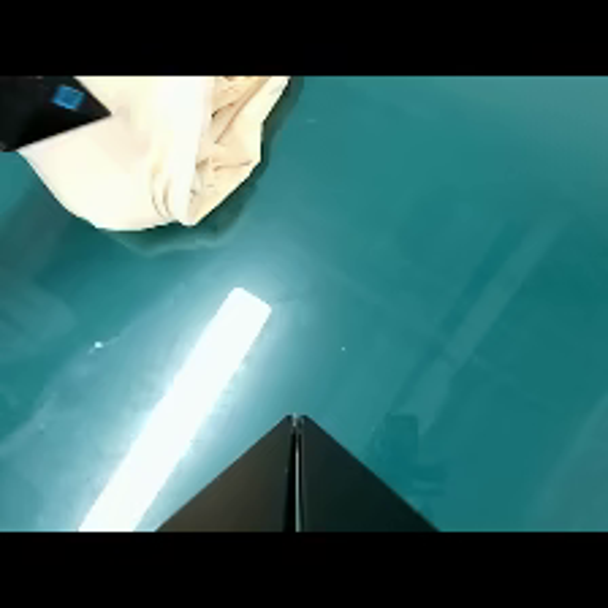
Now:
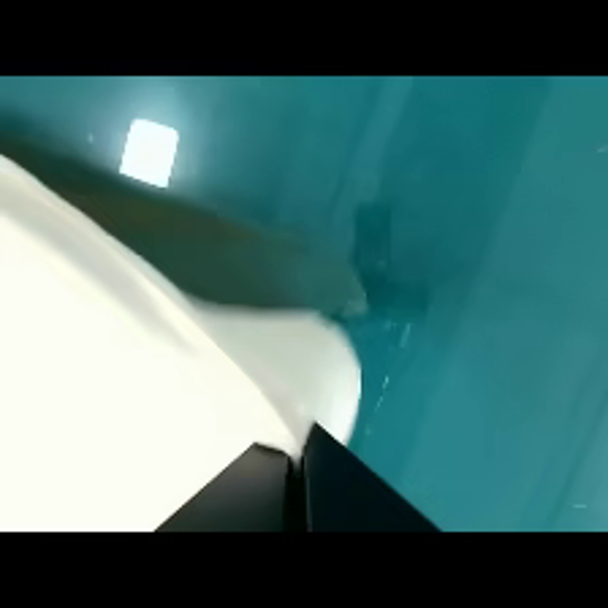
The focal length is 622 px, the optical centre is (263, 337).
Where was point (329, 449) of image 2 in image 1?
on the gripper
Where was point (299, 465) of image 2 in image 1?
on the gripper
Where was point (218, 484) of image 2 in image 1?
on the gripper
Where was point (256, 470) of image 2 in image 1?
on the gripper
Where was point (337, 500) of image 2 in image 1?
on the gripper
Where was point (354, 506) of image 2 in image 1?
on the gripper
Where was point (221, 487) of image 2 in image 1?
on the gripper
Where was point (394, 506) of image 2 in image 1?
on the gripper
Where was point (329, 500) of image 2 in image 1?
on the gripper
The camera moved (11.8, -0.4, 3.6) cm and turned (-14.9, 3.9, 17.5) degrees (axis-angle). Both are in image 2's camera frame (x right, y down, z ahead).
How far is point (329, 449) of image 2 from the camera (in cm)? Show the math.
Same point in image 1: it moves with the camera, so can't triangulate
Depth by eye ≈ 14.2 cm
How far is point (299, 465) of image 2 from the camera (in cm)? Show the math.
Same point in image 1: it moves with the camera, so can't triangulate
Depth by eye ≈ 13.5 cm
